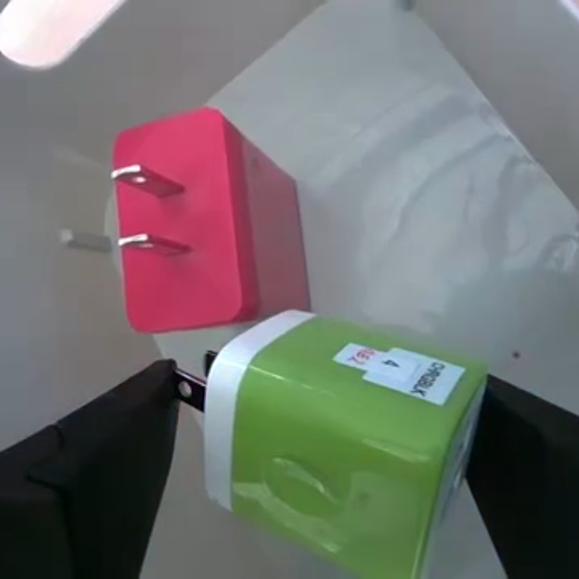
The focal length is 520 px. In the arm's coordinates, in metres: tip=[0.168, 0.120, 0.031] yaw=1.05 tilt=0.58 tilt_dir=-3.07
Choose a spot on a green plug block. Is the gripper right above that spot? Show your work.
Green plug block: at (338, 422)
Going straight down, the gripper lands at: (311, 385)
Error right in the image ≈ 0.012 m
Error up in the image ≈ -0.003 m
Image right, in the arm's axes = (cos(yaw), sin(yaw)) = (cos(1.05), sin(1.05)) = (0.498, 0.867)
Image up, in the arm's axes = (-sin(yaw), cos(yaw)) = (-0.867, 0.498)
Move = error right × image right + error up × image up = 0.012 × (0.498, 0.867) + (-0.003) × (-0.867, 0.498) = (0.009, 0.009) m
New position = tip + move = (0.168, 0.120) + (0.009, 0.009) = (0.177, 0.129) m
Length of the move = √(0.009² + 0.009²) = 0.013 m
Lined up (within 0.02 m)? 0.013 < 0.02, so yes
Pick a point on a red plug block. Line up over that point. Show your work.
Red plug block: at (187, 221)
Going straight down, the gripper lands at: (311, 385)
Error right in the image ≈ -0.024 m
Error up in the image ≈ 0.034 m
Image right, in the arm's axes = (cos(yaw), sin(yaw)) = (cos(1.05), sin(1.05)) = (0.498, 0.867)
Image up, in the arm's axes = (-sin(yaw), cos(yaw)) = (-0.867, 0.498)
Move = error right × image right + error up × image up = -0.024 × (0.498, 0.867) + 0.034 × (-0.867, 0.498) = (-0.041, -0.004) m
New position = tip + move = (0.168, 0.120) + (-0.041, -0.004) = (0.127, 0.116) m
Length of the move = √((-0.041)² + (-0.004)²) = 0.041 m
Lined up before moving (within 0.02 m)? 0.041 ≥ 0.02, so no
